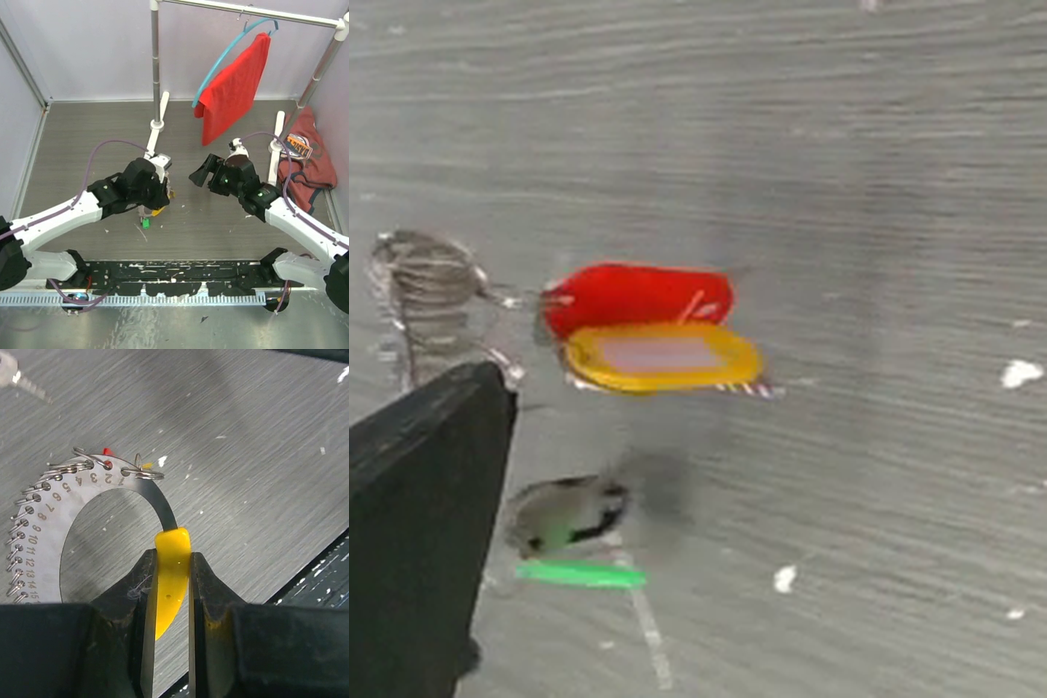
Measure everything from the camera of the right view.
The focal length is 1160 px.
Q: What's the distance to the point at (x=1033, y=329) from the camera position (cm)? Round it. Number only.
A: 28
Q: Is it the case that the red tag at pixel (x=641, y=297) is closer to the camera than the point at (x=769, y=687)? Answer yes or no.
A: Yes.
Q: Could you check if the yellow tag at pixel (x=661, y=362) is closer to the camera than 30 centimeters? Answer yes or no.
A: Yes.
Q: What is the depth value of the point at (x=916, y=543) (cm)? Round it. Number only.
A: 32
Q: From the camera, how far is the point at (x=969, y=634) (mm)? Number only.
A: 310
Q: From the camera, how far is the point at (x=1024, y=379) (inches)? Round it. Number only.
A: 11
